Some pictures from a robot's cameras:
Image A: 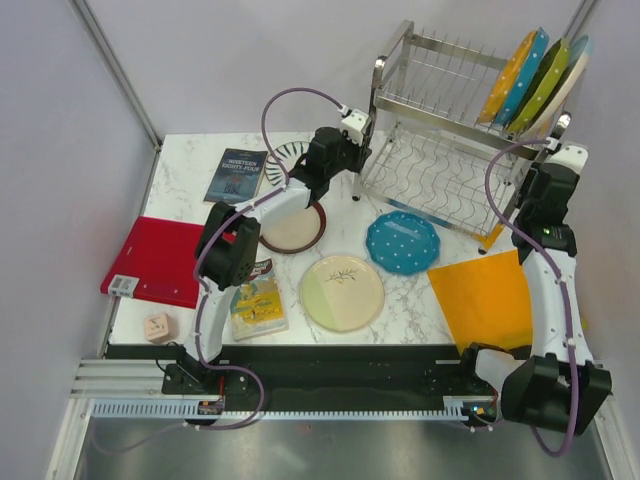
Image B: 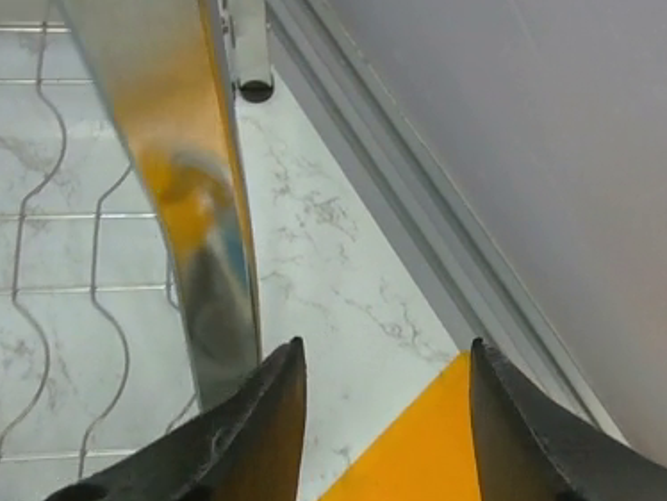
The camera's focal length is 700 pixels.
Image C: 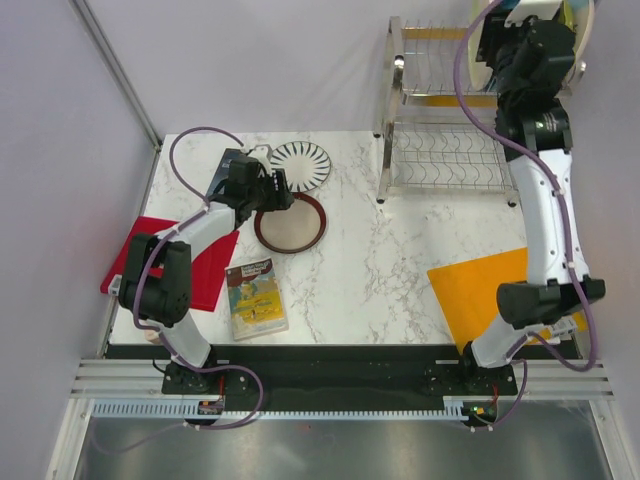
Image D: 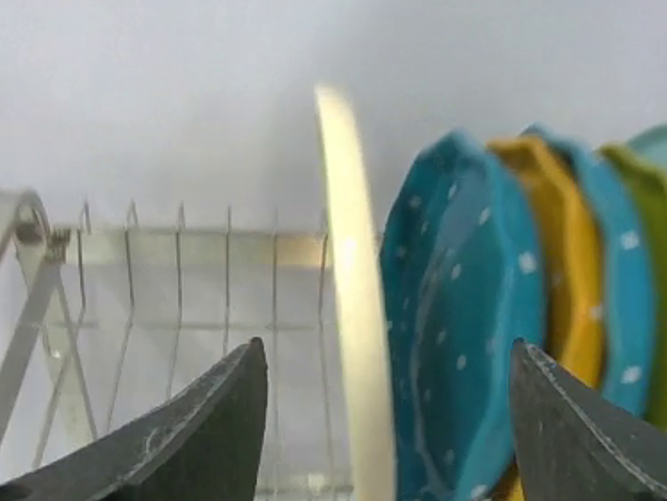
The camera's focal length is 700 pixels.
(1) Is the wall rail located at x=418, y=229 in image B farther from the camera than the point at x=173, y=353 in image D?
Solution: Nope
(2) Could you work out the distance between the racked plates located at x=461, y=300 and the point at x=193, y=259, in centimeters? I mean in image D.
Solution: 21
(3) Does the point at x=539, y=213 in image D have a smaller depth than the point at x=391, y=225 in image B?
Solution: Yep
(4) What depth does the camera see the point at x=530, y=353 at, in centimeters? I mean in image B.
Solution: 44
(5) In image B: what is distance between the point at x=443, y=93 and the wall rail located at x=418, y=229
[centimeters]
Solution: 9
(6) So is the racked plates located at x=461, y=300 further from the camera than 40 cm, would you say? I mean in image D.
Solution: Nope
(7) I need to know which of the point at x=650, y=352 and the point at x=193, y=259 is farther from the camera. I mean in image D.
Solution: point at x=193, y=259
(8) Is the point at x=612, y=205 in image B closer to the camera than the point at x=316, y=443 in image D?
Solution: Yep
